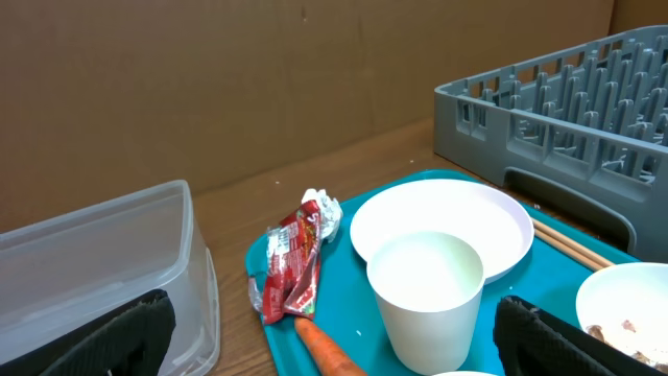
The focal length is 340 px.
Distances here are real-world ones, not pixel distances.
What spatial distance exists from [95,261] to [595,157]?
1.789 ft

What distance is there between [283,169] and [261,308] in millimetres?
351

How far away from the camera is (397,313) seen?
0.685 ft

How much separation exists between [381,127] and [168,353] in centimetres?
55.1

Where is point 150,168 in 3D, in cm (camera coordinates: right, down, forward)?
(-31.1, -3.4, 56.9)

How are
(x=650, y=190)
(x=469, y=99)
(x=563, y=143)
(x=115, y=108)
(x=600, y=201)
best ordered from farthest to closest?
(x=115, y=108)
(x=469, y=99)
(x=563, y=143)
(x=600, y=201)
(x=650, y=190)

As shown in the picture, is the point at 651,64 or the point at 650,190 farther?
the point at 651,64

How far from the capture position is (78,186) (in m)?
0.54

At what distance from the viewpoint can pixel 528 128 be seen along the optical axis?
40.8 cm

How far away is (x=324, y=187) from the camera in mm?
545

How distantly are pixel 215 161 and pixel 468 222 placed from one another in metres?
0.43

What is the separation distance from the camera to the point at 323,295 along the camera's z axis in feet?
1.11

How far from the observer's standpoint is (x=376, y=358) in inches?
10.52

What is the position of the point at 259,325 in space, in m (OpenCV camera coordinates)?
(-0.072, 0.130, 0.323)

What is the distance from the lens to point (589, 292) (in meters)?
0.24

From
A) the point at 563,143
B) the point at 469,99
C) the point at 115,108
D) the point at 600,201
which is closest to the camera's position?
the point at 600,201

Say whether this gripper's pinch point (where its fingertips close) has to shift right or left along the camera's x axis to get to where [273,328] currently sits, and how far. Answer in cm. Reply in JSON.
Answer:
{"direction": "left", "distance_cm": 5.3}

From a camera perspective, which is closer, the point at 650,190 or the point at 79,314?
the point at 650,190

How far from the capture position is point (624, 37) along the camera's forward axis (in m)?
0.63

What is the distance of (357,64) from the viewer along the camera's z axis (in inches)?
24.72

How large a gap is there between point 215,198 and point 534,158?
47.7cm

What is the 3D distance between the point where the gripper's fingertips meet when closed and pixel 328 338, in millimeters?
202

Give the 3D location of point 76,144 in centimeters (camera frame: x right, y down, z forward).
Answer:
(-39.9, -6.8, 51.8)

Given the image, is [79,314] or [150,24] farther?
[150,24]

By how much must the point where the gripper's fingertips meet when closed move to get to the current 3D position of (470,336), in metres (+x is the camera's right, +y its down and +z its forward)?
(0.094, 0.068, 0.136)

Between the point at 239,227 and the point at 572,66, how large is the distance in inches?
26.34

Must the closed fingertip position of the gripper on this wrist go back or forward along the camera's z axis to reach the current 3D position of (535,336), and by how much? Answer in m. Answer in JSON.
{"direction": "back", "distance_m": 0.018}
